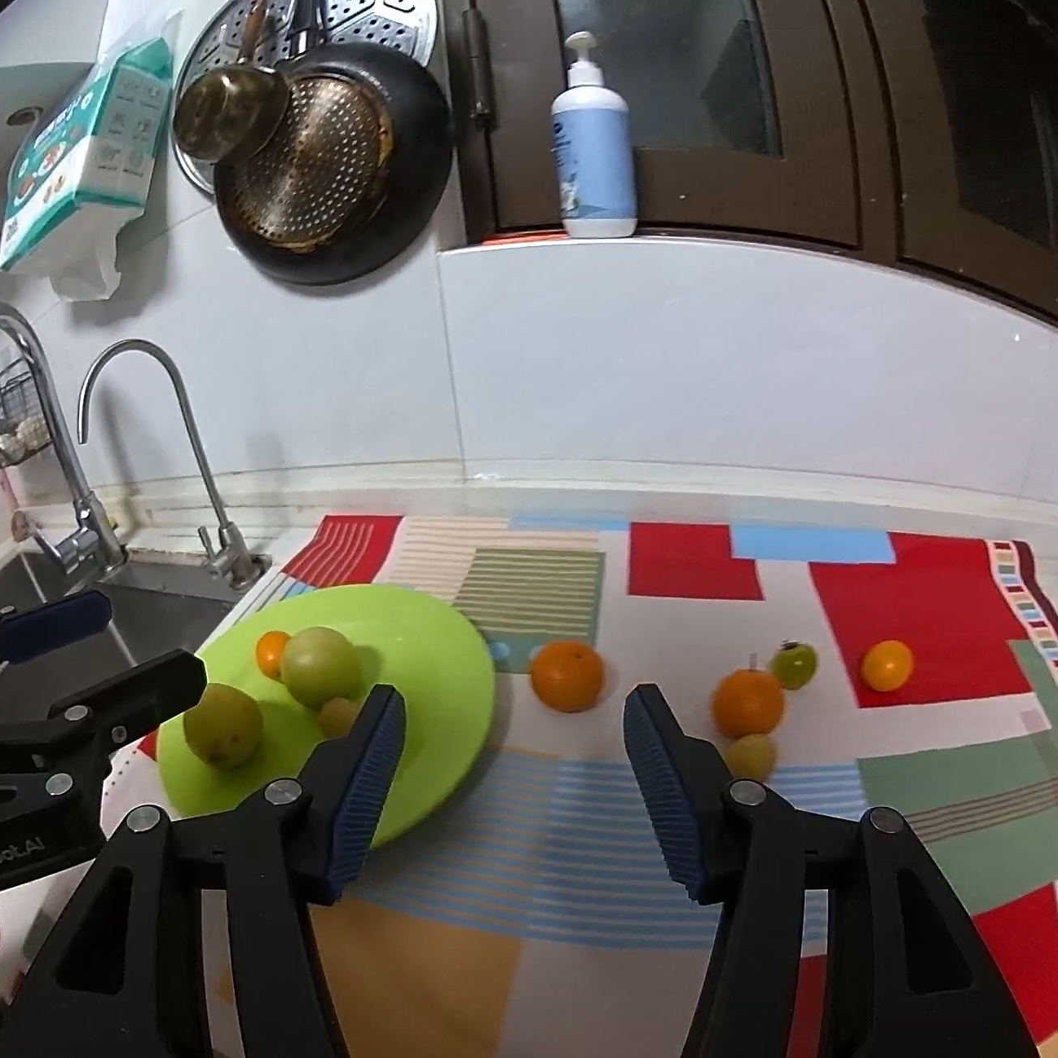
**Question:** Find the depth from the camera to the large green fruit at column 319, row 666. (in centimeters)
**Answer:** Around 26.8 cm

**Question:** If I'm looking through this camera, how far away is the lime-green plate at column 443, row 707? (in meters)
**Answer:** Around 0.268 m

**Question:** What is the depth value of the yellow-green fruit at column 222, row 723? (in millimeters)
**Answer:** Around 225 mm

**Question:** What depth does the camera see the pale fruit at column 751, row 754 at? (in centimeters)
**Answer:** Around 21.0 cm

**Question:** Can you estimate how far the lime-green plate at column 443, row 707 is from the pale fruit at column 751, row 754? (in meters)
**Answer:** Around 0.165 m

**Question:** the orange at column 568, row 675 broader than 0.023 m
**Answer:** Yes

